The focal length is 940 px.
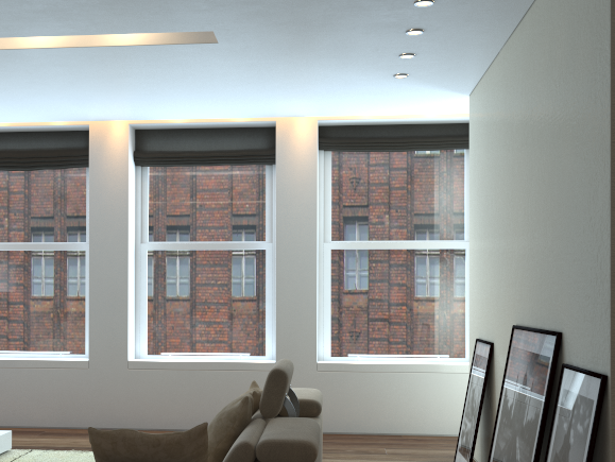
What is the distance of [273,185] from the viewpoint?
9452 millimetres

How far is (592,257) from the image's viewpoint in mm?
4312

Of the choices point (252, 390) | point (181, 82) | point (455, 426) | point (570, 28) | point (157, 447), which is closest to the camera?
point (157, 447)

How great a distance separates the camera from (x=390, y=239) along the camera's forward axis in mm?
9434

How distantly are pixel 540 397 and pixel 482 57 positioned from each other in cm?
283

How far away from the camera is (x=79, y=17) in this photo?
569cm

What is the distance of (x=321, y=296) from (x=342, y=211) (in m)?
0.87

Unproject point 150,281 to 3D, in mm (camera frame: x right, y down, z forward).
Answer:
(-1588, 513, 9423)

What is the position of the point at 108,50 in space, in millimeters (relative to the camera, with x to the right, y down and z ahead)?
(-1363, -1238, 6453)

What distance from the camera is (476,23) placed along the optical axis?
603cm

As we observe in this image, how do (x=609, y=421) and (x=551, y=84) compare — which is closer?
(x=609, y=421)

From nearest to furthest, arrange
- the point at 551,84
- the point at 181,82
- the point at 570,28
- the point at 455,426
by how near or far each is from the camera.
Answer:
the point at 570,28 < the point at 551,84 < the point at 181,82 < the point at 455,426

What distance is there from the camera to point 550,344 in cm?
495

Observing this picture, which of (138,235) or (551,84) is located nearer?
(551,84)

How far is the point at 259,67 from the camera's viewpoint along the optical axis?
276 inches

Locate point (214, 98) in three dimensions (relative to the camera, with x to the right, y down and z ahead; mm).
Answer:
(-798, -1127, 8063)

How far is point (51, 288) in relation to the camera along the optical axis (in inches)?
372

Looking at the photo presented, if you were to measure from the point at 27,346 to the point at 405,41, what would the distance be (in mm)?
5213

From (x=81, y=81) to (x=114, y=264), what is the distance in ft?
7.61

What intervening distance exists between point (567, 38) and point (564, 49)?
0.07 meters

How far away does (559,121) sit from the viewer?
16.3 feet

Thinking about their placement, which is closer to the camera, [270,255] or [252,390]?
[252,390]

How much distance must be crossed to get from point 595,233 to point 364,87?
3767 mm
